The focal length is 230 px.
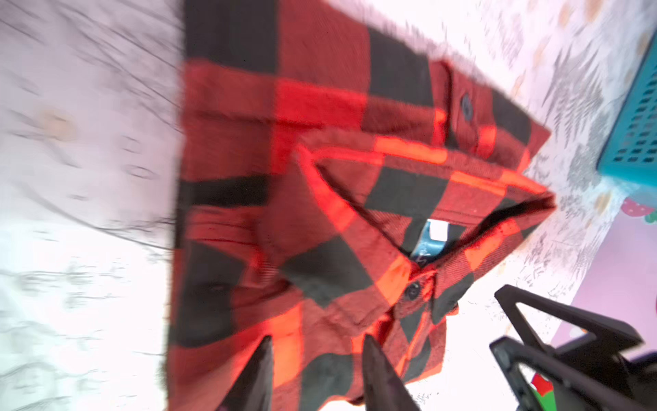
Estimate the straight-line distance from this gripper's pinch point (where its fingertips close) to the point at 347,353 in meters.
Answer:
0.071

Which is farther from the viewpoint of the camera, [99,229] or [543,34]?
[543,34]

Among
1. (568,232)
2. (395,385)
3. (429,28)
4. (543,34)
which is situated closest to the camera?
(395,385)

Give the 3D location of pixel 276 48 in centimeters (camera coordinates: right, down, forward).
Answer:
(-1.9, -6.7, 9.9)

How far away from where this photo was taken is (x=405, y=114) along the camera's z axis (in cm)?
13.3

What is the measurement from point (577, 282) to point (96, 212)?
2.413 ft

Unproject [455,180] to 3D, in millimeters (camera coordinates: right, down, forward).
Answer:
(74, -17, 125)

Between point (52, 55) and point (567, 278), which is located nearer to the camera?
point (52, 55)

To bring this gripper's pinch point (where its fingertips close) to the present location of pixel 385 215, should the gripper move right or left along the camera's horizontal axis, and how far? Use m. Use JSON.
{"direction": "right", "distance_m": 0.034}

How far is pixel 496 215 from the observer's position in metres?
0.172

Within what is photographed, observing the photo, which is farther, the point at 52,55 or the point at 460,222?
the point at 460,222

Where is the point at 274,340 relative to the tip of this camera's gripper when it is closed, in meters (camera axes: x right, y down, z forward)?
(-0.025, 0.015, 0.034)

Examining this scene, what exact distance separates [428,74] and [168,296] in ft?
0.633

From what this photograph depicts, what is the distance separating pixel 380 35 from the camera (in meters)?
0.125

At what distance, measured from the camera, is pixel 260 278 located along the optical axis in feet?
0.394

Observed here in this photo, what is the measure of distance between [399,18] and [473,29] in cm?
7.1

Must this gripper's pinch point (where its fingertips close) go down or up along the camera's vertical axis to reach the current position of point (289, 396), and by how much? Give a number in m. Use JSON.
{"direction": "down", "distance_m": 0.054}

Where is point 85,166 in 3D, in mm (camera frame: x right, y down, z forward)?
(-95, -18, 93)

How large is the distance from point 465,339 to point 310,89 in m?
0.345

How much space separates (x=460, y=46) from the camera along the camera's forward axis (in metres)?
0.163

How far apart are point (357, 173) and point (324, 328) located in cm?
9.3

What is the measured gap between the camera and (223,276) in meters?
0.115

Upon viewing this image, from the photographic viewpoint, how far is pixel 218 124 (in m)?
0.102

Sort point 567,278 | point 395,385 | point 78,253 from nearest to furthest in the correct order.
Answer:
point 395,385 < point 78,253 < point 567,278

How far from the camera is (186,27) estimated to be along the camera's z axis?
0.094 metres

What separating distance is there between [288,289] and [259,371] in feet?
0.183

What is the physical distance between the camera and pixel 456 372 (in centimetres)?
31.8
